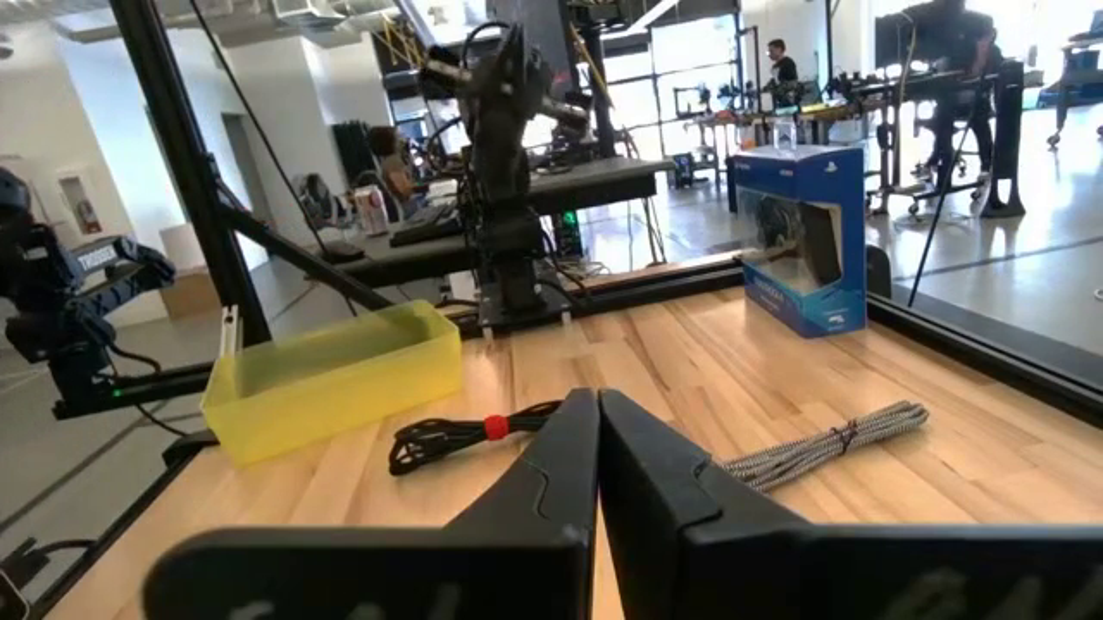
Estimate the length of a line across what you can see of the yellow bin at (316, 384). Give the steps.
True size ≈ 24.4 cm
Edge pixels: (207, 420), (457, 336)
Size in the image = √((457 - 207)² + (420 - 336)²) = 264 px
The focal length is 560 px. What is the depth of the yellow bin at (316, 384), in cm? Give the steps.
Depth = focal length × true size / size in the image = 560 × 24.4 / 264 = 51.8 cm
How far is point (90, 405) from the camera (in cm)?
74.6
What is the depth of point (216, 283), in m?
0.71
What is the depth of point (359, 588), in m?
0.04
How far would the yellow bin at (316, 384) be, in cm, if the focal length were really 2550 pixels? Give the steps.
Depth = focal length × true size / size in the image = 2550 × 24.4 / 264 = 235.7 cm
